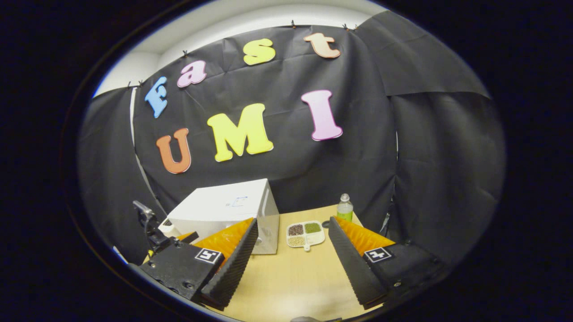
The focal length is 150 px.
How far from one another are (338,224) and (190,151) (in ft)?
2.946

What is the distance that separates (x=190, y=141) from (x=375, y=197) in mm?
1252

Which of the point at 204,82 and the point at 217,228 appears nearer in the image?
the point at 217,228

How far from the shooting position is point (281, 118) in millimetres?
717

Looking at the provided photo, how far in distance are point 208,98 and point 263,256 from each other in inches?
37.77

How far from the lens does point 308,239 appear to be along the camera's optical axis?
497mm

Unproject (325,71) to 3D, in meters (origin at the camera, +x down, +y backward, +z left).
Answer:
(-0.586, -0.623, -0.205)

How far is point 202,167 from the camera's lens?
75.7 centimetres

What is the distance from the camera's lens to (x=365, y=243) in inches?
3.19

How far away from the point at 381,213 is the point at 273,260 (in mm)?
873

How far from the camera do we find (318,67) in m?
0.618

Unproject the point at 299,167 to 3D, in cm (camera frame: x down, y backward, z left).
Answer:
(2.1, -76.0, -5.7)

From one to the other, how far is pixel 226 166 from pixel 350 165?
71.4 cm

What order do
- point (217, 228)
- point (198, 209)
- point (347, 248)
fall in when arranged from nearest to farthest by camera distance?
point (347, 248) < point (217, 228) < point (198, 209)

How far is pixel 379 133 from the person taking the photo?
69.5 centimetres

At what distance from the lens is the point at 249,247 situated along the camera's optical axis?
0.103 metres

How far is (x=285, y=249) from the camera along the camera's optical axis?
472mm

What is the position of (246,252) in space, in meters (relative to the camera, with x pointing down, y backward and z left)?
(0.084, -0.095, 0.035)

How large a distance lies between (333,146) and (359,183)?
308 mm

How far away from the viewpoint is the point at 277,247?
1.599 ft

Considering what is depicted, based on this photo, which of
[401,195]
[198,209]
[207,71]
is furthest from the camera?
[401,195]

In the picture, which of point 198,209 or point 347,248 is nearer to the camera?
point 347,248

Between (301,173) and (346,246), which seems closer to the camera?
(346,246)
